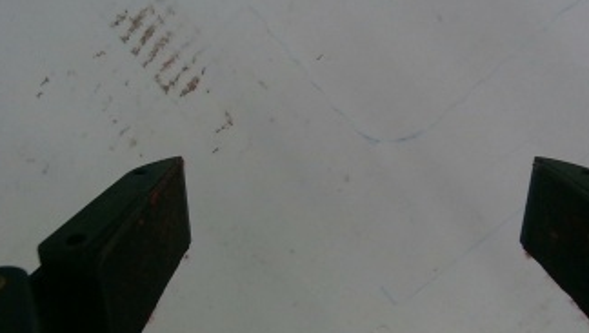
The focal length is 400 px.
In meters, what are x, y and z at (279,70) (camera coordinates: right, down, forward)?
(-0.009, -0.057, 0.232)

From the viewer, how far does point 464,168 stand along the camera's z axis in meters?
0.215

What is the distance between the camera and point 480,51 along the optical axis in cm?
20.8

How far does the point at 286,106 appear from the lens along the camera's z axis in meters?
0.233

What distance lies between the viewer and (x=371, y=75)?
0.725ft

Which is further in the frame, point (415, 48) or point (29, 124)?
point (29, 124)

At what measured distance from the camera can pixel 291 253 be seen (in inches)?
9.50

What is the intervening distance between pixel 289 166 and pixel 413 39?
10.1 centimetres

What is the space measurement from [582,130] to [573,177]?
15.8 centimetres

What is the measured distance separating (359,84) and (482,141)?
7.5 centimetres

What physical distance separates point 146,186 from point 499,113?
0.194 meters

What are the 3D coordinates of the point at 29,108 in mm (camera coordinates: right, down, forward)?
(-178, -39, 274)

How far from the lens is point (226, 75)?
0.239m

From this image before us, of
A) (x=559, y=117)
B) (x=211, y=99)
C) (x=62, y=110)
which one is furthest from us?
(x=62, y=110)

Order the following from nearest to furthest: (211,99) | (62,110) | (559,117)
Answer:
1. (559,117)
2. (211,99)
3. (62,110)

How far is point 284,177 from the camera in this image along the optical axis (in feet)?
0.780

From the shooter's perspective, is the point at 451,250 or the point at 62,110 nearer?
the point at 451,250

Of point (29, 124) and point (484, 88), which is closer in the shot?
point (484, 88)

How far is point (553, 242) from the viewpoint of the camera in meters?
0.085

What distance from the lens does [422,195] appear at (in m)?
0.222

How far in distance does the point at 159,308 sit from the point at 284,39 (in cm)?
18.8

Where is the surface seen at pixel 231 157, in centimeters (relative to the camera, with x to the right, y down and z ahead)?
(-3.8, -0.6, 24.3)

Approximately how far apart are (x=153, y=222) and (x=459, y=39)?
0.194m
